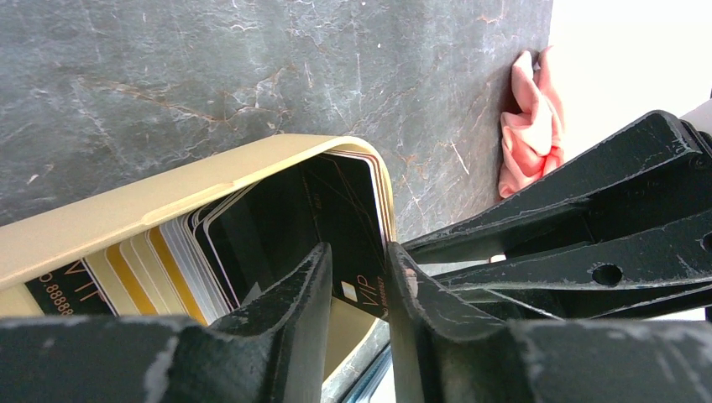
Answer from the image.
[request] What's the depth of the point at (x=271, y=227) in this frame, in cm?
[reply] 17.2 centimetres
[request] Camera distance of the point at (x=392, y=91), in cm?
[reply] 24.1 centimetres
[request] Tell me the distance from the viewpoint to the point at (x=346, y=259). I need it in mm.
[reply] 173 millimetres
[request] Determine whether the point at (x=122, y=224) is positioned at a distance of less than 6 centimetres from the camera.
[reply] No
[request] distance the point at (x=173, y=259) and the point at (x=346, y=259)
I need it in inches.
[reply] 2.9 inches
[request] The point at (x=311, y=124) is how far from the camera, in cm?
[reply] 18.5 centimetres
